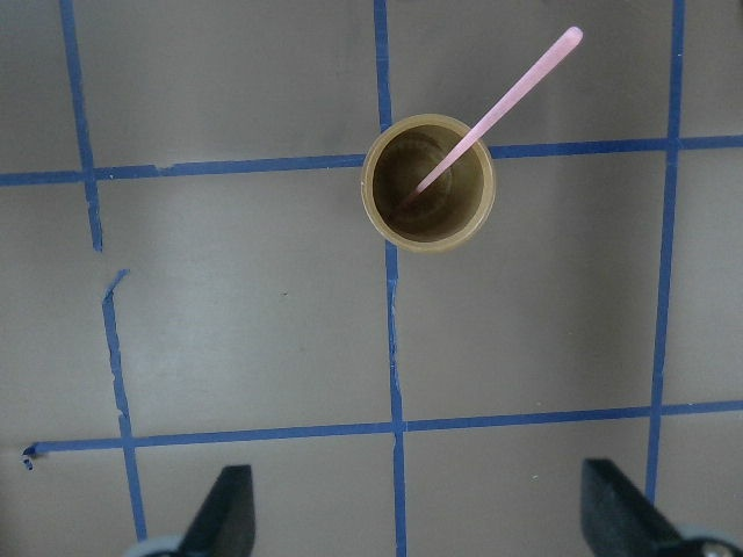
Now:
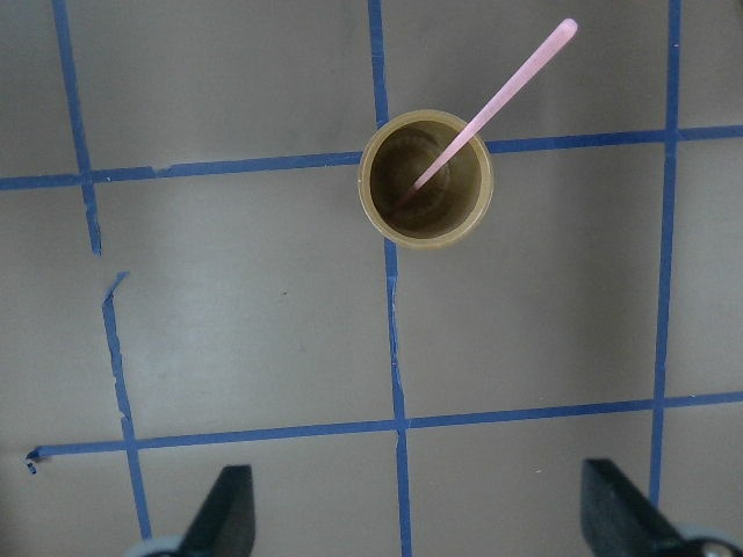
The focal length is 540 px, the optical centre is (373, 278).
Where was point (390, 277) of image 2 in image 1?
[390, 280]
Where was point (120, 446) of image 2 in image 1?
[117, 443]
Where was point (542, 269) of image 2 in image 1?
[542, 275]
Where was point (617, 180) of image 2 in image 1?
[618, 187]
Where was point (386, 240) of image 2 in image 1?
[387, 243]
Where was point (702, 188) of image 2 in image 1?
[703, 197]
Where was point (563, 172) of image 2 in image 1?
[565, 178]
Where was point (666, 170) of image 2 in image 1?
[668, 178]
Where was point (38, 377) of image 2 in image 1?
[37, 373]
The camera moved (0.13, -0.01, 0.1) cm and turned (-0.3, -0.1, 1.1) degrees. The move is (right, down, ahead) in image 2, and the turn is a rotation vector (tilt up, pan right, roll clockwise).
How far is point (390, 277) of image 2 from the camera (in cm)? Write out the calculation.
Same point in image 1: (390, 280)
Lens distortion: small
With the camera's turn undone = (390, 280) rotated by (0.3, 0.1, -1.1) degrees = (391, 277)
Parallax in x = 391 - 390 = 1 px, too small to triangulate
Depth ~ 46.3 cm
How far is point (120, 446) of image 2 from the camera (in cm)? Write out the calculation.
Same point in image 1: (117, 443)
Lens distortion: small
With the camera's turn undone = (117, 443) rotated by (0.3, 0.1, -1.1) degrees = (122, 445)
Parallax in x = 122 - 120 = 2 px, too small to triangulate
Depth ~ 48.9 cm
